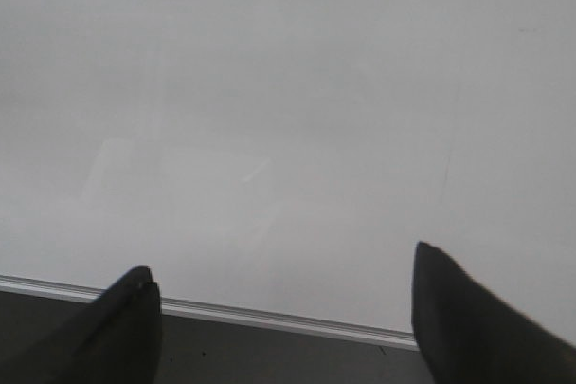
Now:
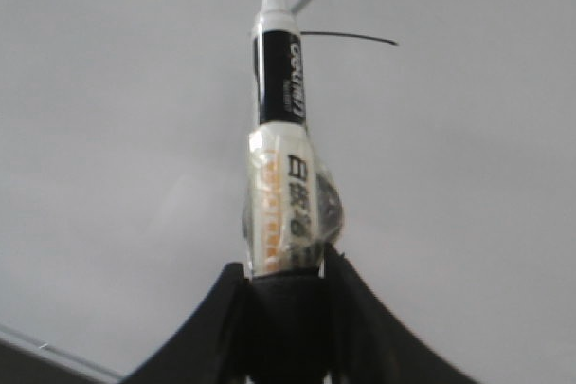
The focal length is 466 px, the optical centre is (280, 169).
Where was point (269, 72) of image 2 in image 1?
out of view
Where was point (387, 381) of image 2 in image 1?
on the gripper
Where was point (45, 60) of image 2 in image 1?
out of view
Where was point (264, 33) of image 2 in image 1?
out of view
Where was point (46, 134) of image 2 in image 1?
out of view
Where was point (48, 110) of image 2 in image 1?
out of view
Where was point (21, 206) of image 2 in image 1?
out of view
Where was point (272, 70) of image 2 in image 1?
out of view
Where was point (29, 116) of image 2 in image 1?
out of view
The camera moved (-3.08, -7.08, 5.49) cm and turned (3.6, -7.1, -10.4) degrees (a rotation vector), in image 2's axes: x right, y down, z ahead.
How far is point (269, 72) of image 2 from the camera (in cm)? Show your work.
Same point in image 1: out of view, so can't triangulate
Depth: about 13.3 cm
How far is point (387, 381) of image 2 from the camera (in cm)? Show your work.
Same point in image 1: it moves with the camera, so can't triangulate
Depth: about 6.5 cm
